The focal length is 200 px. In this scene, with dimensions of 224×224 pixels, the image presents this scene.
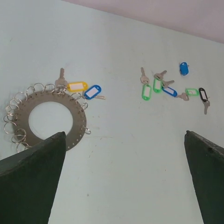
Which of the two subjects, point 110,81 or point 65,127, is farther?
point 110,81

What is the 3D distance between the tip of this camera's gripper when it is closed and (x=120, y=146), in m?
0.294

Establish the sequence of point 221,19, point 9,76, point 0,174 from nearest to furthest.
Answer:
point 0,174 < point 9,76 < point 221,19

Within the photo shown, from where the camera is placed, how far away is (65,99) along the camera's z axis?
0.444m

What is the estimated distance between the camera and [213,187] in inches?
3.79

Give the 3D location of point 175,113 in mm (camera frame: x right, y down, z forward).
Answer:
(170, 4, 524)

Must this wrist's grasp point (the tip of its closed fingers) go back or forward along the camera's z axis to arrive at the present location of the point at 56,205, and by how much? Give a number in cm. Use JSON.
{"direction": "forward", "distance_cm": 20.8}

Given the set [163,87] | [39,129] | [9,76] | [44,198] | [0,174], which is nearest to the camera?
[0,174]

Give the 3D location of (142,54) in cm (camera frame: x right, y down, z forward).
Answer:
(8.9, -16.5, 57.5)

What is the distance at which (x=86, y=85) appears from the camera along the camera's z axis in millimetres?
475

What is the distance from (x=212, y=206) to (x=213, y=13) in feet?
2.286

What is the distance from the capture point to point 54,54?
1.591ft

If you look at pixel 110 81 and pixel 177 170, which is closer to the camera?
pixel 177 170

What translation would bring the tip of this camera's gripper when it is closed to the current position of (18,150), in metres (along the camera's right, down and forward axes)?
(-0.179, 0.051, 0.227)

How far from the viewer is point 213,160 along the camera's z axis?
0.095 m

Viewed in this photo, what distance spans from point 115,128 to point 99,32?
0.923 feet

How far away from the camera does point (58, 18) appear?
53.4 centimetres

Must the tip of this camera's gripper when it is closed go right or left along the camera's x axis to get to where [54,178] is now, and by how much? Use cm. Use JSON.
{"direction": "left", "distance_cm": 4.6}

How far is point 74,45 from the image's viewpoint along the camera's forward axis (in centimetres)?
51.3

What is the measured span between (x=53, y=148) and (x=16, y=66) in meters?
0.378

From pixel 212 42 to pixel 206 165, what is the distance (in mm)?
746

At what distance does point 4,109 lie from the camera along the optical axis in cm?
39.9

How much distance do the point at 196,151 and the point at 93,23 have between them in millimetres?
533

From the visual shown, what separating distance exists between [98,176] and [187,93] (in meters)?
0.349

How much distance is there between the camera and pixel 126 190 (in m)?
0.403

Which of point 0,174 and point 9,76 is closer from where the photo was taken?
point 0,174

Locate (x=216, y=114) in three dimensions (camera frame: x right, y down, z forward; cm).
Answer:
(31.0, 0.6, 57.0)
